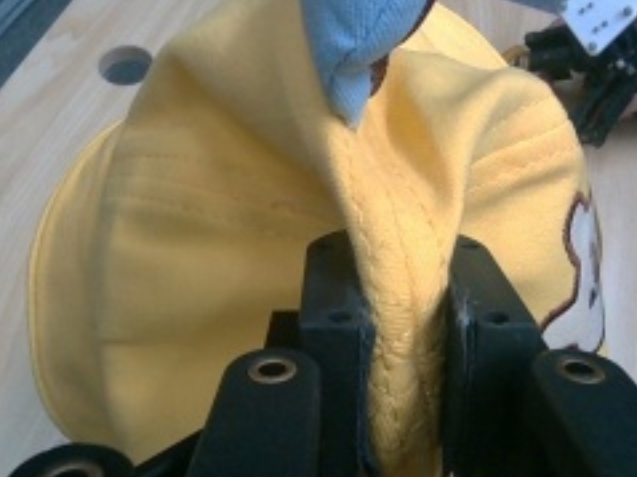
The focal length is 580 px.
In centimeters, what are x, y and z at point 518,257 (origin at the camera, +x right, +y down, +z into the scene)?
(4.7, 0.4, 13.4)

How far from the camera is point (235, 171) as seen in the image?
0.138 meters

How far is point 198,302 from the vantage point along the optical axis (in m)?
0.144

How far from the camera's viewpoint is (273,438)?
61 millimetres

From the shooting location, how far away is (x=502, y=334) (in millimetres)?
78

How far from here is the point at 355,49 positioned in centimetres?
8.7

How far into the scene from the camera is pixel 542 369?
0.071m

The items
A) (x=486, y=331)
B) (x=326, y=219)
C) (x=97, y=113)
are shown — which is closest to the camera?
(x=486, y=331)

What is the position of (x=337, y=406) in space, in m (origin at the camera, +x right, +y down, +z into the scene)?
(0.003, 0.024, 0.080)

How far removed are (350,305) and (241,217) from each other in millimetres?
61

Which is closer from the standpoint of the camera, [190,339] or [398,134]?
[398,134]

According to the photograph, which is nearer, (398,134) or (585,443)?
(585,443)

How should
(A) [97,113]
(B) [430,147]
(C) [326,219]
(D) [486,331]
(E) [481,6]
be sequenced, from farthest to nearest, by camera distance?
(E) [481,6] → (A) [97,113] → (C) [326,219] → (B) [430,147] → (D) [486,331]

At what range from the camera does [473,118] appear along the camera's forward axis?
0.110 metres

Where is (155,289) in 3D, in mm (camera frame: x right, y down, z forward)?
(-41, 13, 147)

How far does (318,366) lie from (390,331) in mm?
13

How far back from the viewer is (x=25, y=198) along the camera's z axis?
474 mm

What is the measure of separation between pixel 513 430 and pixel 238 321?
0.258ft

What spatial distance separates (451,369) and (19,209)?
46.5cm

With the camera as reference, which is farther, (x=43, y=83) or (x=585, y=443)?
(x=43, y=83)

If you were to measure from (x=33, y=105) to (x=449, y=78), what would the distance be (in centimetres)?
49.1

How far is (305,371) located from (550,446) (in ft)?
0.099

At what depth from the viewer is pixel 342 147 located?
0.093 metres
